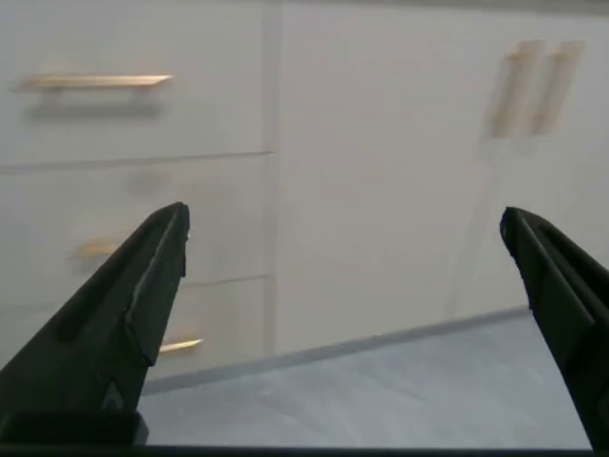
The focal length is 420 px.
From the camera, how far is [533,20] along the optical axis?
62.7 cm

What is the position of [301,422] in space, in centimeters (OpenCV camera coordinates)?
(-0.7, 38.8, 83.0)

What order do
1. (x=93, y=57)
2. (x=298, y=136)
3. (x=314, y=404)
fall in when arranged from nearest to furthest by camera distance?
(x=93, y=57) < (x=298, y=136) < (x=314, y=404)

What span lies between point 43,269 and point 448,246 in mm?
747

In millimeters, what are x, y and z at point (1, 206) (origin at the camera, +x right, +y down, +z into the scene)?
(-400, -29, 555)

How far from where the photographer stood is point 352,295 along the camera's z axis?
0.877m

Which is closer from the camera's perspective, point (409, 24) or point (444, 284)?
point (409, 24)

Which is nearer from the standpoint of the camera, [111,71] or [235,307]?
[111,71]

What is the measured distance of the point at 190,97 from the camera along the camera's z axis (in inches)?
21.51

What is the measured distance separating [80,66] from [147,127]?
10.1 cm

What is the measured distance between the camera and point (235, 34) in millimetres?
517

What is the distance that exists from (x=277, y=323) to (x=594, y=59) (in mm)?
764

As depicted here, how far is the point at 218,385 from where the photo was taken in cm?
88.4

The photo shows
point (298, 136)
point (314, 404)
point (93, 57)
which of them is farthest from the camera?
point (314, 404)

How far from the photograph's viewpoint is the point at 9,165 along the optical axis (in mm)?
529

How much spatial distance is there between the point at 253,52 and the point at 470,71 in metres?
0.347

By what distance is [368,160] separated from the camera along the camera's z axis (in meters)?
0.690

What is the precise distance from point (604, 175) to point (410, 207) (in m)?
0.489

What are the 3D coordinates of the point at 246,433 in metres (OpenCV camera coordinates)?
(-0.112, 0.398, 0.805)

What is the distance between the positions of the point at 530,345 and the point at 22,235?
3.574 feet

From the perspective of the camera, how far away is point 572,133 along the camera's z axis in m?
0.796

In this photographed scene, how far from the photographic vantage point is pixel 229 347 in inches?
33.35
